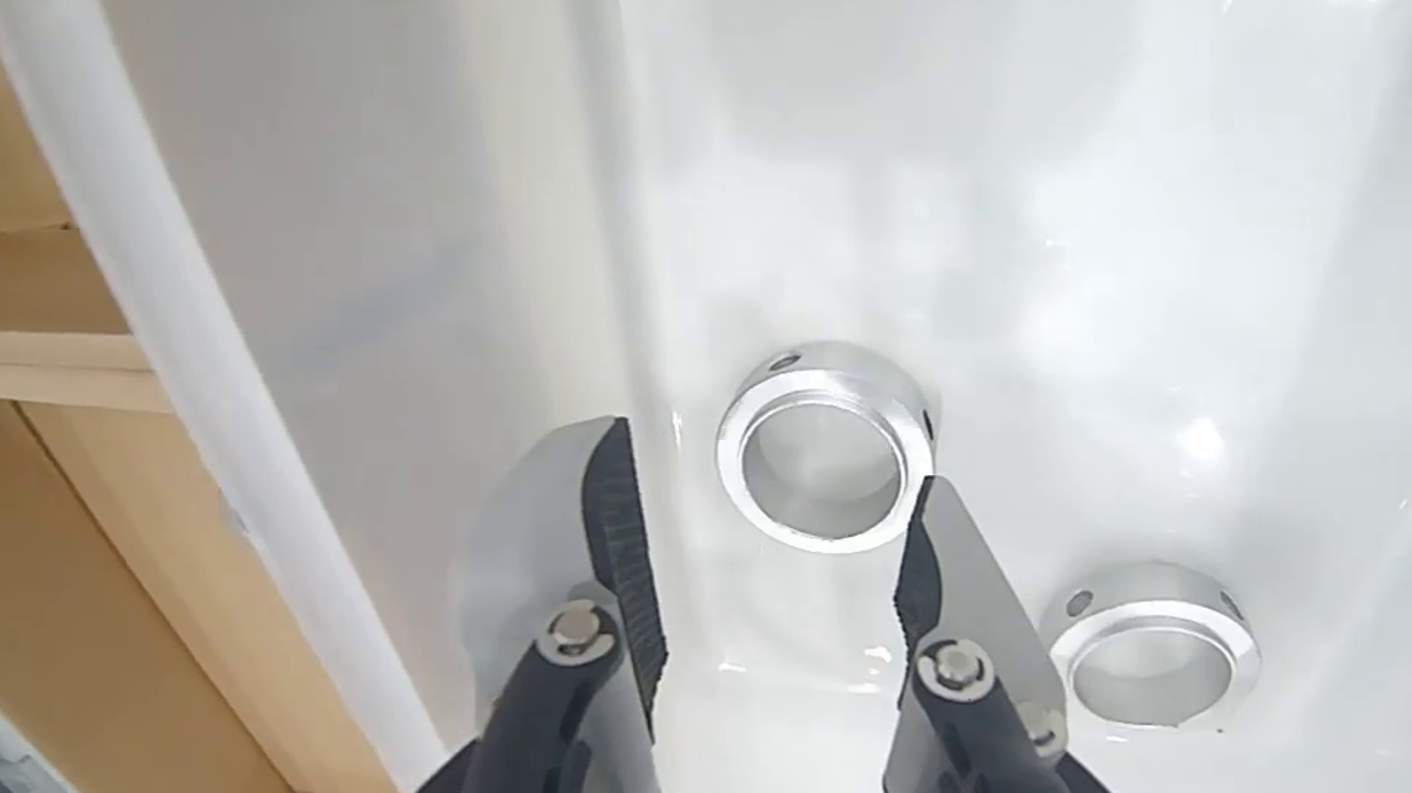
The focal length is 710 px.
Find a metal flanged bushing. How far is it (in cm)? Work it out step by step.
Position in the image: (828, 436)
Endpoints: (780, 541), (872, 353)
Span in the image = √((872 − 780)² + (541 − 353)²) = 209 px
Physical span ≈ 5.0 cm
Depth = focal length × physical span / span in the image = 710 × 5.0 / 209 = 17.0 cm
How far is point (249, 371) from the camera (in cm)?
7.1
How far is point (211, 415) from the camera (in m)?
0.07
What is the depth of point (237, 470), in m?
0.08
